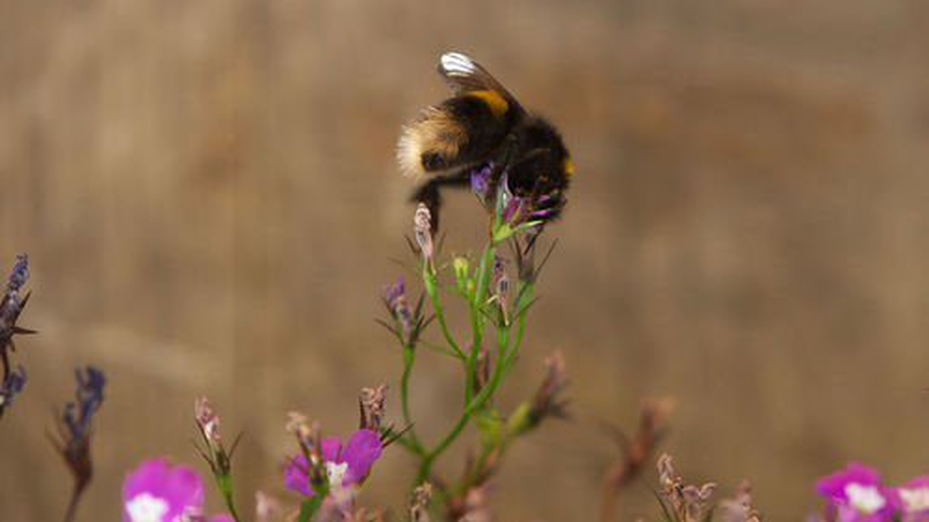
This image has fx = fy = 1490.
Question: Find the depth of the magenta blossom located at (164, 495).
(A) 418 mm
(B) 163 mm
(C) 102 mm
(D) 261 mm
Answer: (B) 163 mm

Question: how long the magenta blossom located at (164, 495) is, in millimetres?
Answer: 12 mm.

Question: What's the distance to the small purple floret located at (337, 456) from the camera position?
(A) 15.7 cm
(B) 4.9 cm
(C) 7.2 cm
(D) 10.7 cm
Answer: (A) 15.7 cm

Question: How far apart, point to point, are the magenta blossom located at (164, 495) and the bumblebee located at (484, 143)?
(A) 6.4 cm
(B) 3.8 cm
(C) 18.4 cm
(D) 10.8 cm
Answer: (A) 6.4 cm

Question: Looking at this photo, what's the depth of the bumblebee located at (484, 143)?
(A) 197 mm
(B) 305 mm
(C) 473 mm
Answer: (A) 197 mm

